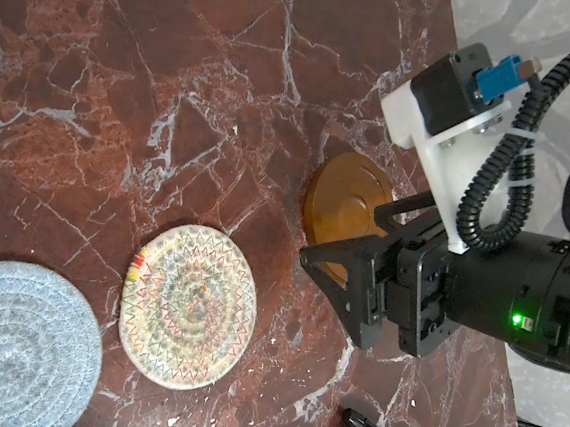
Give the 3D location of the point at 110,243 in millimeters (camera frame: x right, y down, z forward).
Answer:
(-112, 18, 238)

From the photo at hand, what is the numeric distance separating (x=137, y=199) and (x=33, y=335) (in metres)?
0.101

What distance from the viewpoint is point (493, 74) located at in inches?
8.15

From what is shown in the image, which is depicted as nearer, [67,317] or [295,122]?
[67,317]

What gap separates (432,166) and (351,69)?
210 mm

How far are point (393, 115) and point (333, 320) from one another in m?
0.186

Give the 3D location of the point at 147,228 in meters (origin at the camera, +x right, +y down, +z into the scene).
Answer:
(-0.093, 0.009, 0.255)

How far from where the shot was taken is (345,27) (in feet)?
1.318

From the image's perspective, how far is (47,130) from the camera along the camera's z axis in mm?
223

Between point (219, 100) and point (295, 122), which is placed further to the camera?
point (295, 122)

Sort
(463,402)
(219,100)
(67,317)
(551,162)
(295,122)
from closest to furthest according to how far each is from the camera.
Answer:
(67,317) < (219,100) < (295,122) < (463,402) < (551,162)

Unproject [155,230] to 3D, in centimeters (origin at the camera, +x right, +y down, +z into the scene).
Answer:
(-8.9, 1.1, 25.9)

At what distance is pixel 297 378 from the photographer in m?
0.323

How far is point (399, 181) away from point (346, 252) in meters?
0.216

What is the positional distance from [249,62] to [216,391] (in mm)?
238

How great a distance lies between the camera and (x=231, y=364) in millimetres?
277

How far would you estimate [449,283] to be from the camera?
235 millimetres

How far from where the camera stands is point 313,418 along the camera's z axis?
0.330 m

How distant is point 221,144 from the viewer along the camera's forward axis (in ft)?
0.986

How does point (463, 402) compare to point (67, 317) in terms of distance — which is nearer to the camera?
point (67, 317)

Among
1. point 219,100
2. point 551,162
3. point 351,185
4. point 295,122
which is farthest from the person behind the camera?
point 551,162

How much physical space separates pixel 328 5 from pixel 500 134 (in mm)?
233

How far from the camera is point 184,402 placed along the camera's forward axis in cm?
25.7
